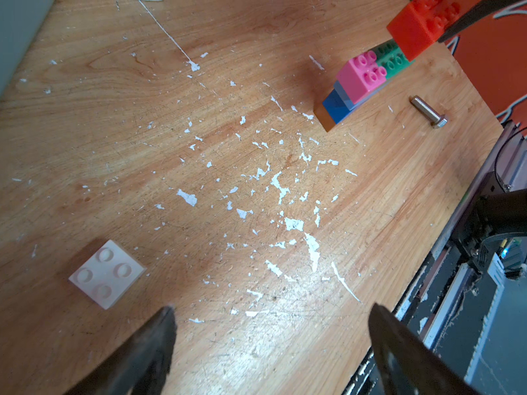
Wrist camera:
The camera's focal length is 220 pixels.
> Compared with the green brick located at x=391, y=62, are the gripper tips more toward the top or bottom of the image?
bottom
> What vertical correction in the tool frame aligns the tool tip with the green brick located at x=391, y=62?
up by 96 millimeters
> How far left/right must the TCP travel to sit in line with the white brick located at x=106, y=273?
left by 115 millimeters
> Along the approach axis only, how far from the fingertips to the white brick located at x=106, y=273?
52 millimeters
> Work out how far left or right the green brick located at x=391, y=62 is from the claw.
right by 115 millimeters
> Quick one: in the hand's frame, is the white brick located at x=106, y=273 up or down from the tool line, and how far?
down by 31 millimeters
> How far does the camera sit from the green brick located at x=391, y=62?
210 millimeters
